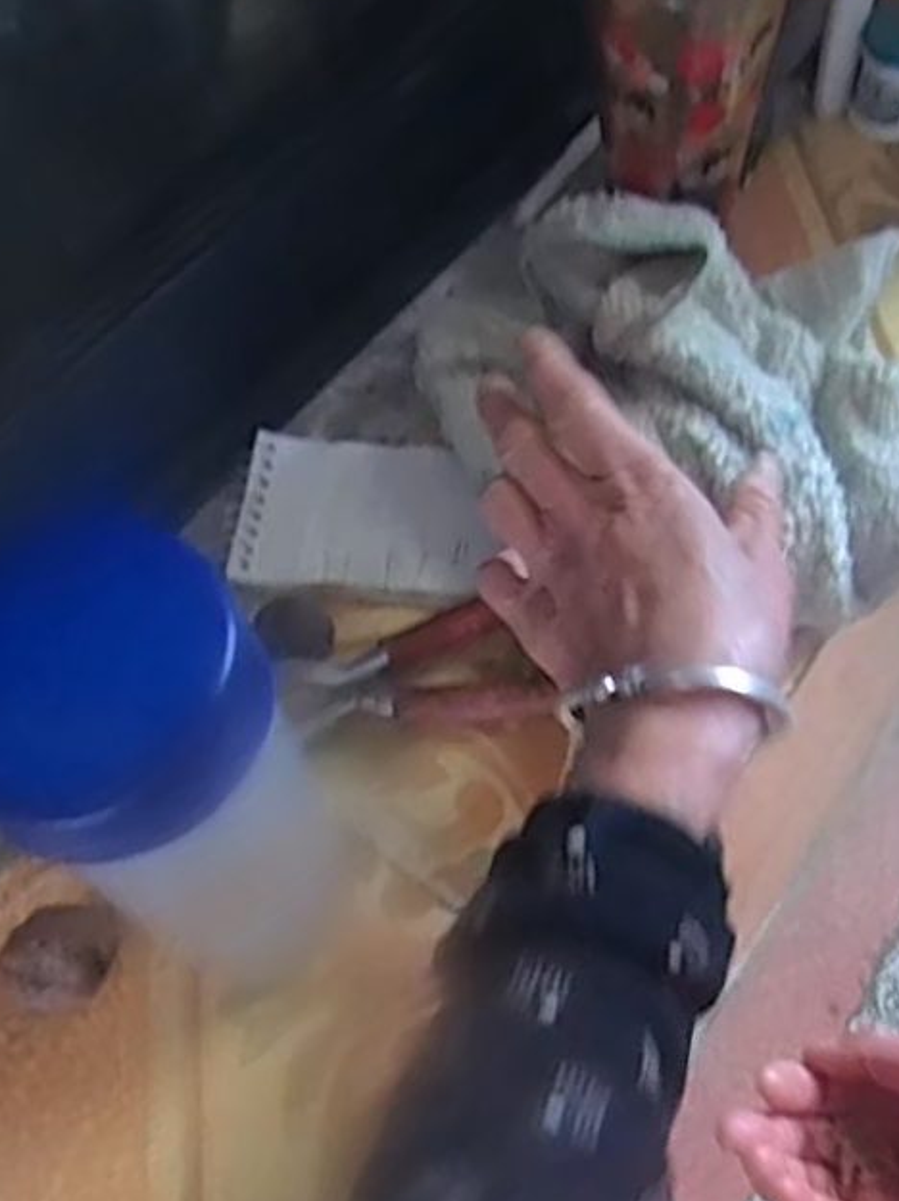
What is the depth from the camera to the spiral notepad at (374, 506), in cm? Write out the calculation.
Edge pixels: (236, 521), (492, 546)
Real size parallel to the image plane: about 11.0 cm
Apparent size = sqrt((492 - 236)^2 + (546 - 521)^2) = 257 px
Focal length: about 1160 px
Distance = focal length * real size / apparent size = 1160 * 11.0 / 257 = 49.6 cm
